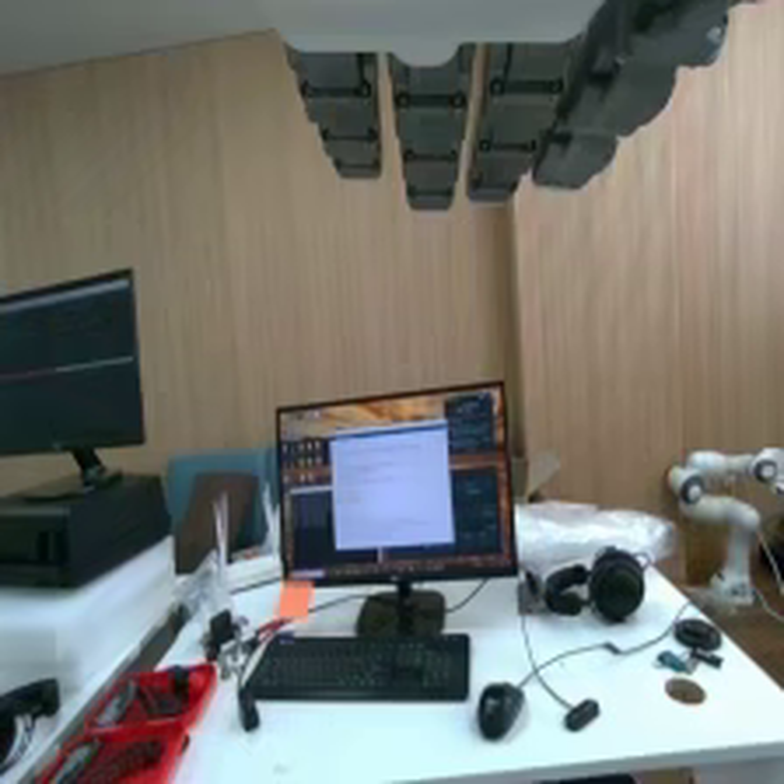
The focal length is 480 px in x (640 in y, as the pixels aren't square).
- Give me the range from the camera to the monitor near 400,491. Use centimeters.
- ~107.2 centimeters
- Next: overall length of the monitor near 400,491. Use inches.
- ~20.3 inches
